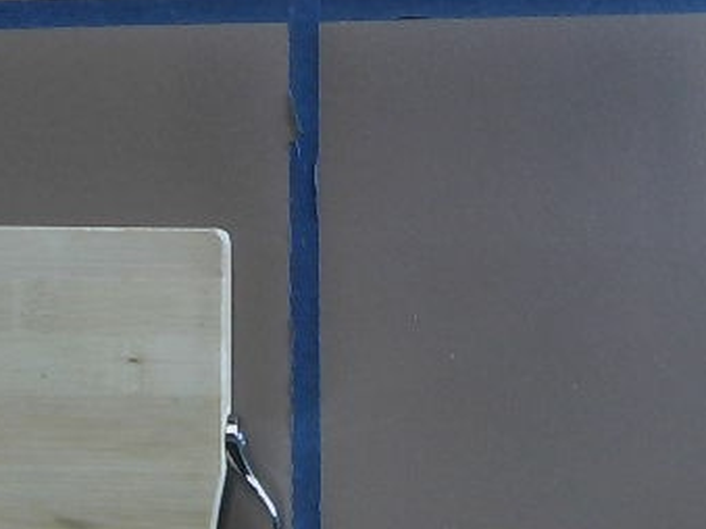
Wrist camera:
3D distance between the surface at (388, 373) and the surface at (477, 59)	11.2 cm
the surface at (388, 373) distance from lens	33.2 cm
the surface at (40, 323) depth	32.2 cm
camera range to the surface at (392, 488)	33.3 cm
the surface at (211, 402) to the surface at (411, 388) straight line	6.8 cm
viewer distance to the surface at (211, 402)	32.1 cm
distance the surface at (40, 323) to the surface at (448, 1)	17.6 cm
